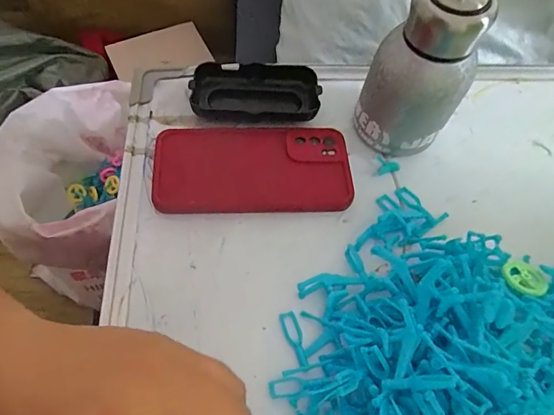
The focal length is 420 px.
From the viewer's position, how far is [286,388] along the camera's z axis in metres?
0.273

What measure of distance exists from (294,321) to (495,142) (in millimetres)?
248

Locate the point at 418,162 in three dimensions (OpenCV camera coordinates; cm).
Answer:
(12.2, -3.9, 37.5)

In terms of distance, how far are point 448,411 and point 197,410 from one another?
0.136m

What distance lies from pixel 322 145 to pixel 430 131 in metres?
0.085

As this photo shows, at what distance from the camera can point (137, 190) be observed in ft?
1.084

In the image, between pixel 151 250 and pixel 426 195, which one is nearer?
pixel 151 250

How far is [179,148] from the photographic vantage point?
34.9 cm

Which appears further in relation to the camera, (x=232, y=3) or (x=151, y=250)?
(x=232, y=3)

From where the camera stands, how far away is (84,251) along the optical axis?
50.2 cm

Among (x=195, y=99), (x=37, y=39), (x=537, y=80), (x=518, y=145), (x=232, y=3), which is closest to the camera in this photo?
(x=195, y=99)

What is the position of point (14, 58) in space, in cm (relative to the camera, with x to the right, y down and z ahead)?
(-56.5, -32.2, 87.5)

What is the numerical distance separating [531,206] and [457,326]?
0.164 m

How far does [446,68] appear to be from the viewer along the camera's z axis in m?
0.298

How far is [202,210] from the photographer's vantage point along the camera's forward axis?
13.12 inches

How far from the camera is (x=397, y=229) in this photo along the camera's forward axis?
1.100 feet

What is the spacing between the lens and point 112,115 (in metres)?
0.660

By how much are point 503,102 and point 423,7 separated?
0.600 feet

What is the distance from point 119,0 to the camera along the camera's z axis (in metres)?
0.997

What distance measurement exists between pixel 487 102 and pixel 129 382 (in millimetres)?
394

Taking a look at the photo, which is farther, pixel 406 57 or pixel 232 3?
pixel 232 3

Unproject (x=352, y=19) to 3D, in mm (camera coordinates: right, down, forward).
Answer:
(97, -245, 559)

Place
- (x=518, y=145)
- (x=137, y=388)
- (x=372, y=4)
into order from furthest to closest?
1. (x=372, y=4)
2. (x=518, y=145)
3. (x=137, y=388)
